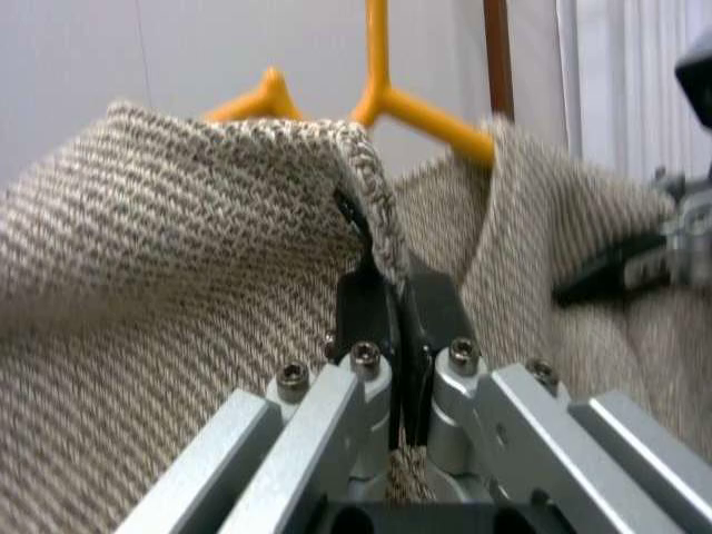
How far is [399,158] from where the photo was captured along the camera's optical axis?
2.563 ft

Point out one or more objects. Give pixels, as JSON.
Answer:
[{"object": "sweater", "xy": [167, 246]}]

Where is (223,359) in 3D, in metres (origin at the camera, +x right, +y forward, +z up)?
(-0.053, 0.147, -0.028)

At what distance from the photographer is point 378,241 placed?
117 millimetres

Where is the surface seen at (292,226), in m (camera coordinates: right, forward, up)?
(-0.023, 0.138, 0.012)

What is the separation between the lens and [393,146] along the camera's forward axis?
2.565 feet

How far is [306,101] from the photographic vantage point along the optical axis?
2.518ft

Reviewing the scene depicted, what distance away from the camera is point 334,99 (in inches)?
31.26

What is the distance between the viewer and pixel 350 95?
0.813m

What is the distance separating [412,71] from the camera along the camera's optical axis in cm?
83.2

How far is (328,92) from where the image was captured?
0.787m
